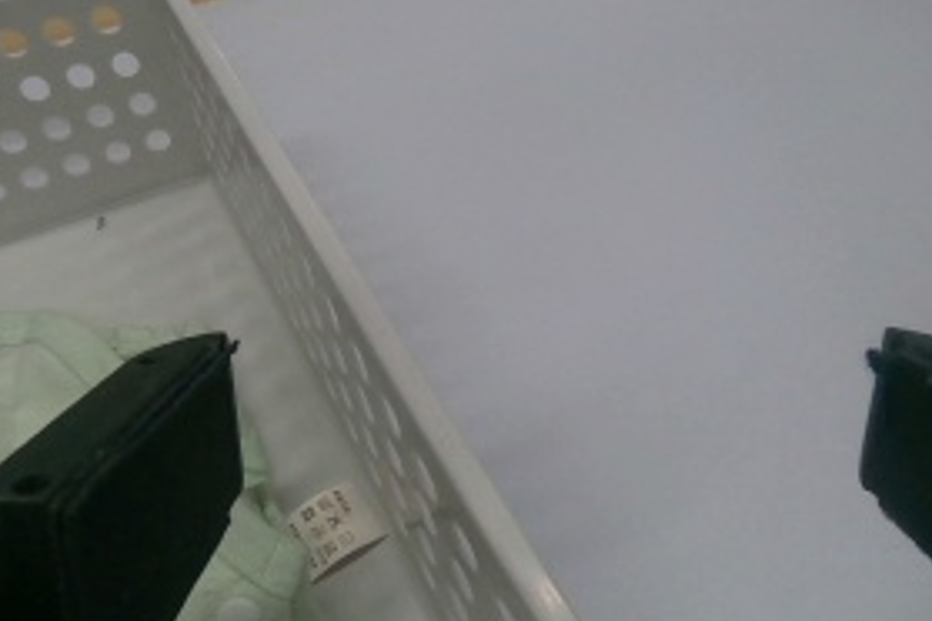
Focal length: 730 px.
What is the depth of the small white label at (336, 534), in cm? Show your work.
Actual span ≈ 2.1 cm
Edge pixels: (314, 496), (351, 559)
Apparent span = √((351 - 314)² + (559 - 496)²) = 73 px
Depth = focal length · actual span / apparent span = 730 · 2.1 / 73 = 21.0 cm
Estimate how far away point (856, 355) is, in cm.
23.5
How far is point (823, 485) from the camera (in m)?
0.21
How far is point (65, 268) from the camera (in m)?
0.26
